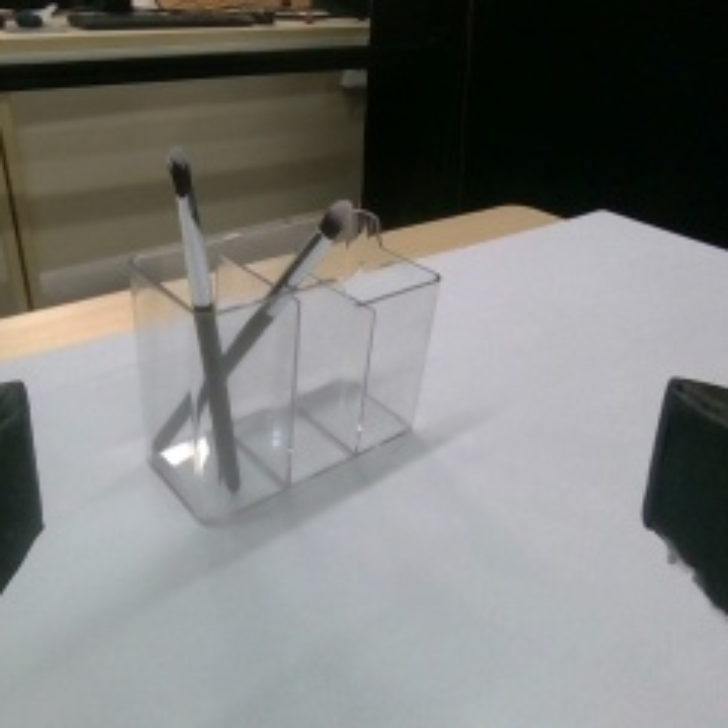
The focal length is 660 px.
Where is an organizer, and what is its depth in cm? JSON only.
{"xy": [323, 344], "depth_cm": 26.6}
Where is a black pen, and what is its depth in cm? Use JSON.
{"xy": [180, 174], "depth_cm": 19.7}
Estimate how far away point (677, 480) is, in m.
0.087
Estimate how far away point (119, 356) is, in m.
0.394
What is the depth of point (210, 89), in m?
1.561
